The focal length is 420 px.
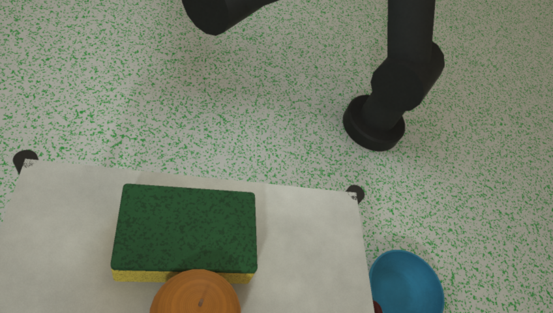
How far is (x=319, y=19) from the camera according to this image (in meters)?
1.015

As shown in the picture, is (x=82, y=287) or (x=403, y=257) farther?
(x=403, y=257)

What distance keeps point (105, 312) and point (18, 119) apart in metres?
0.483

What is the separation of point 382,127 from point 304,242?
459 mm

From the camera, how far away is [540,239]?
804 mm

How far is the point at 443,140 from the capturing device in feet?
2.913

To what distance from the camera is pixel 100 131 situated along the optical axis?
2.289 feet

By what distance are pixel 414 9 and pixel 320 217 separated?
383 millimetres

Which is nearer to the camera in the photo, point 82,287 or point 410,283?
point 82,287

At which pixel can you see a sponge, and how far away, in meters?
(184, 233), 0.337 meters

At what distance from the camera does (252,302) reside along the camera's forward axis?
0.353 m

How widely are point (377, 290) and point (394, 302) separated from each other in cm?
3.0

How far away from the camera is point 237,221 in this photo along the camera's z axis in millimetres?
354

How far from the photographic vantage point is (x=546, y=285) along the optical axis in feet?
2.456

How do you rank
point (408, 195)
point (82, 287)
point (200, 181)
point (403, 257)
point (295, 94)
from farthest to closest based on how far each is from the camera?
point (295, 94)
point (408, 195)
point (403, 257)
point (200, 181)
point (82, 287)

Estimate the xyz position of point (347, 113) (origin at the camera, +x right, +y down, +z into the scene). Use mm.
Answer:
(137, -83, 822)

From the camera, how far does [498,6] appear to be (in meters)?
1.270

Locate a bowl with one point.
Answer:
[405, 283]

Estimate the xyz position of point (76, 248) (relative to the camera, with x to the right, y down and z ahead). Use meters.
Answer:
(-0.161, 0.074, 0.342)
